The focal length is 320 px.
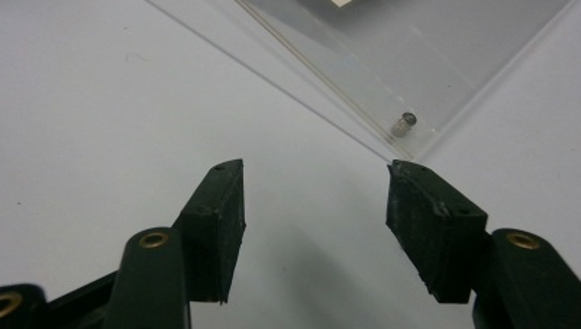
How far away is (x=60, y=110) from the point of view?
0.547ft

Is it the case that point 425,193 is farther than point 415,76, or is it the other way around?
point 415,76

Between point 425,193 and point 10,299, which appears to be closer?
point 10,299

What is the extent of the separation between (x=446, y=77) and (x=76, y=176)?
0.710ft

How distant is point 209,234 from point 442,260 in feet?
0.175

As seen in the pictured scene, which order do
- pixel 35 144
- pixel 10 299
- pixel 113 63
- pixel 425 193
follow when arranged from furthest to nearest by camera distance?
pixel 113 63, pixel 35 144, pixel 425 193, pixel 10 299

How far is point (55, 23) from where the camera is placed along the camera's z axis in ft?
0.682

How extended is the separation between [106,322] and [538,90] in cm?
24.9

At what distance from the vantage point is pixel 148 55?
7.68 inches

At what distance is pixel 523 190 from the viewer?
158mm

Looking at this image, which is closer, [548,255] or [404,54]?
[548,255]

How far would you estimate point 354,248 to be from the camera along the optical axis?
0.445ft

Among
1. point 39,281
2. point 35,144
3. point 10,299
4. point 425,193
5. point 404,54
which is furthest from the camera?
point 404,54

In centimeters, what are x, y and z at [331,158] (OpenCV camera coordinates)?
(2.1, -0.3, 16.1)

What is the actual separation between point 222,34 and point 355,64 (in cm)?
9.2

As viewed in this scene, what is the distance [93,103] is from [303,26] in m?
0.142

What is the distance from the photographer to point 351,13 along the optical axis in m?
0.232

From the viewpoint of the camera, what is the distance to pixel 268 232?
137mm

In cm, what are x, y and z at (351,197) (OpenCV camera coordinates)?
(2.9, 1.6, 14.9)

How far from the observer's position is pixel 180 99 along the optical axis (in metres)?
0.177

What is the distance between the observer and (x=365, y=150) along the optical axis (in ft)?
0.542

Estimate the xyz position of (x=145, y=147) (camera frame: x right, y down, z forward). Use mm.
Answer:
(-73, -9, 157)

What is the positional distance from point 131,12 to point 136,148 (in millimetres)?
123
